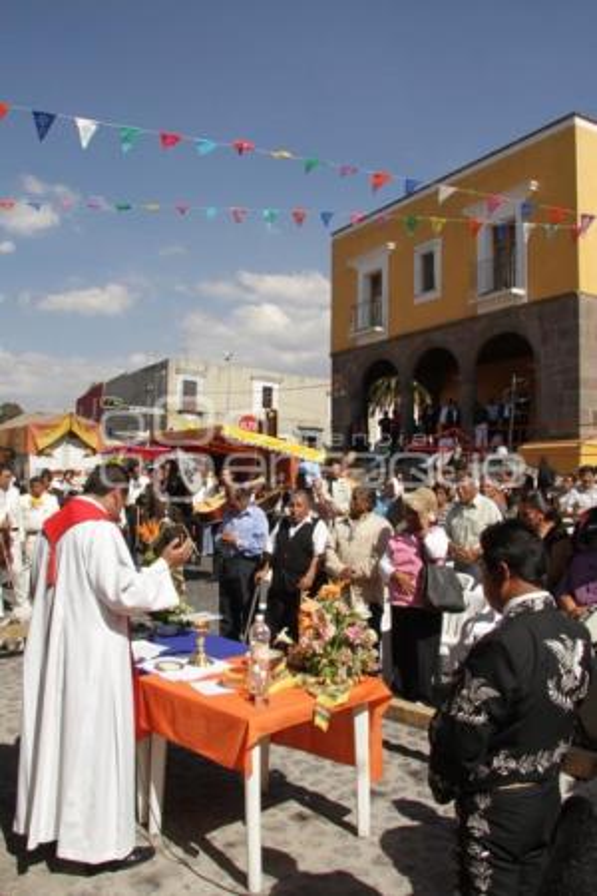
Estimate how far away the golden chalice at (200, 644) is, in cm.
439.5
